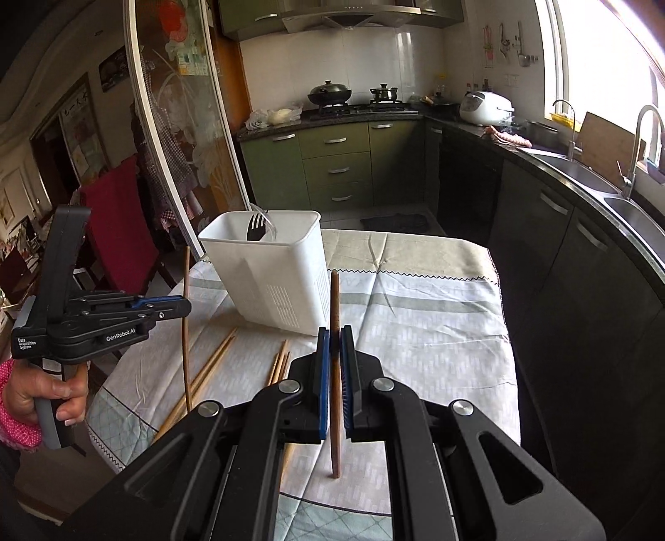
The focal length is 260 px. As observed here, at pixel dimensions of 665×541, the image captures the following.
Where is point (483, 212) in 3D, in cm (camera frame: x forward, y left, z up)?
(102.7, -71.9, 29.2)

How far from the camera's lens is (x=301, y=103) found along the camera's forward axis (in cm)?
163.0

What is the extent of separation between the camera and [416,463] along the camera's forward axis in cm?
4.7

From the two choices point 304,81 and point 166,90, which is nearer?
point 166,90

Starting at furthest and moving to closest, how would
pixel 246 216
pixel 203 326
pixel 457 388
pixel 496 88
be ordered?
pixel 496 88 → pixel 203 326 → pixel 246 216 → pixel 457 388

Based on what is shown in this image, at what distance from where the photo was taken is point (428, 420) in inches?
2.59

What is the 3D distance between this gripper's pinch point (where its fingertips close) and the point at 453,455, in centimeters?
8.4

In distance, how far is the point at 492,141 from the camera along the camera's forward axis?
792 millimetres

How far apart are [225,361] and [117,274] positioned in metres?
0.922

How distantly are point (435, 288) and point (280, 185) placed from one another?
63.68 inches

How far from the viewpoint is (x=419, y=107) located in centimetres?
157.5

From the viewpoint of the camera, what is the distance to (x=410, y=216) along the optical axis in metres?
1.853

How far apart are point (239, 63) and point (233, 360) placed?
2238 millimetres

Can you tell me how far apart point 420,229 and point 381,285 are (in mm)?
1478

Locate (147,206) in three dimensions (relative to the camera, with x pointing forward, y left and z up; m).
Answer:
(1.221, 1.107, 0.413)

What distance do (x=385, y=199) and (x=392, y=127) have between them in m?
0.559

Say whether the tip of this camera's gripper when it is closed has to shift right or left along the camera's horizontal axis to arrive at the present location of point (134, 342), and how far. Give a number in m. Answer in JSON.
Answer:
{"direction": "left", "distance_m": 0.141}

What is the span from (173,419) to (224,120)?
63.67 inches

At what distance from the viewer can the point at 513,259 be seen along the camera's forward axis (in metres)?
0.841

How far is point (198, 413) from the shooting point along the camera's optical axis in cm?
6.4

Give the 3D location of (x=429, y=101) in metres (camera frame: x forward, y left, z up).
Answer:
(1.354, -0.672, 1.179)

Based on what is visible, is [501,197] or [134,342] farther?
[501,197]

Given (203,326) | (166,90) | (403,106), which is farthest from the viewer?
(403,106)

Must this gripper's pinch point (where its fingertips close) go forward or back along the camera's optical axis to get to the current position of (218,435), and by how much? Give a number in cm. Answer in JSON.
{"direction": "back", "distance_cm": 6.9}

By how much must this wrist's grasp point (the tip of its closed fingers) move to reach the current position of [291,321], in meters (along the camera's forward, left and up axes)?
(0.202, 0.051, -0.025)

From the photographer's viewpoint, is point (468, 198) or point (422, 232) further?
point (422, 232)

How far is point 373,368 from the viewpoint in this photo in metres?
0.091
